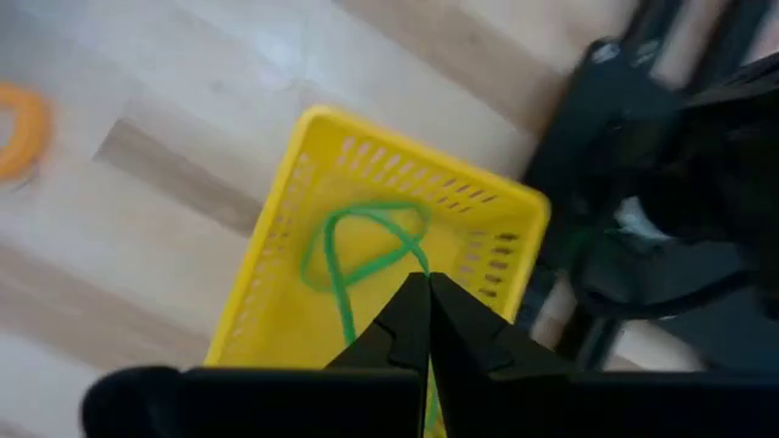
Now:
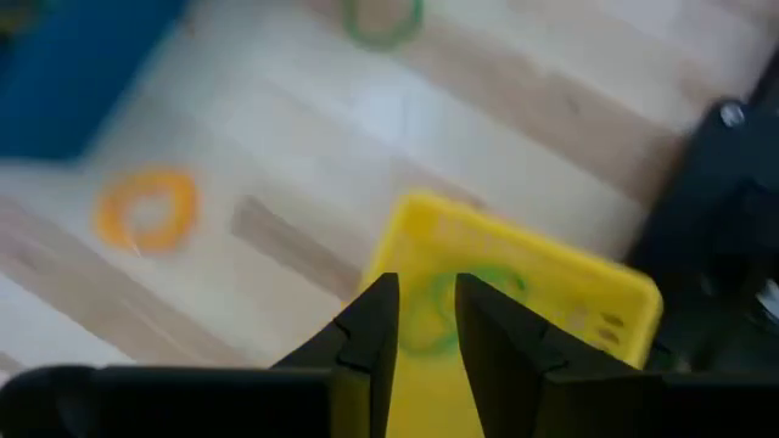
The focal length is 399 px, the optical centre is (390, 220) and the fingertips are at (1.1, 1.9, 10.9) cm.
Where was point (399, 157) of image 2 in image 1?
[301, 81]
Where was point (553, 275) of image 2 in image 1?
[457, 199]
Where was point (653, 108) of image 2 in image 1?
[541, 49]
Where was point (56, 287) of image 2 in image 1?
out of view
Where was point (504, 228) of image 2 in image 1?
[411, 144]
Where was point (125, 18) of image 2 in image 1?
out of view
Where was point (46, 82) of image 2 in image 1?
out of view
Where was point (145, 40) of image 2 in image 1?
out of view
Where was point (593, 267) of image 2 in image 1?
[495, 185]
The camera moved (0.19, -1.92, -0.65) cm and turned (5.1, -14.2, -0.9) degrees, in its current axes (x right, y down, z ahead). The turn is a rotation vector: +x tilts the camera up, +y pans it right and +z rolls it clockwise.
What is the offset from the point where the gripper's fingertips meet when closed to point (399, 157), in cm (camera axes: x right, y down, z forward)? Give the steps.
Match in image 1: (301, 81)
Lens distortion: small
With the camera's turn undone = (301, 81) rotated by (-5.1, 14.2, 0.9) degrees = (404, 122)
Disparity in y = 122 - 157 = -35 px
Pixels from centre = 122 - 220 = -98 px
Depth = (focal length * move down - pixels from centre * move ahead) / disparity = (399 * (-1.92) - (-98) * (-0.65)) / (-35) = (-766.08 - 63.7) / (-35) = -829.78 / (-35) = 23.7 cm
Right of the camera = (x - centre x) * depth / focal length = (399 - 390) * 23.7 / 399 = 0.5 cm
Down from the camera = (y - centre y) * depth / focal length = (157 - 220) * 23.7 / 399 = -3.7 cm
Offset = (right, down, depth) - fingertips = (0.5, -3.7, 23.7) - (1.1, 1.9, 10.9) = (-0.6, -5.6, 12.8) cm
Between the fingers? no
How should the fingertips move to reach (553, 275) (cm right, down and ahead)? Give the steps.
Match in image 1: (457, 199)
Lens distortion: small
With the camera's turn undone = (457, 199) rotated by (-5.1, 14.2, 0.9) degrees = (565, 236)
Disparity in y = 236 - 275 = -39 px
Pixels from centre = 236 - 220 = 16 px
Depth = (focal length * move down - pixels from centre * move ahead) / disparity = (399 * (-1.92) - 16 * (-0.65)) / (-39) = (-766.08 - (-10.4)) / (-39) = -755.68 / (-39) = 19.4 cm
Right of the camera = (x - centre x) * depth / focal length = (553 - 390) * 19.4 / 399 = 7.9 cm
Down from the camera = (y - centre y) * depth / focal length = (275 - 220) * 19.4 / 399 = 2.7 cm
Offset = (right, down, depth) - fingertips = (7.9, 2.7, 19.4) - (1.1, 1.9, 10.9) = (6.8, 0.8, 8.5) cm
Between the fingers? no
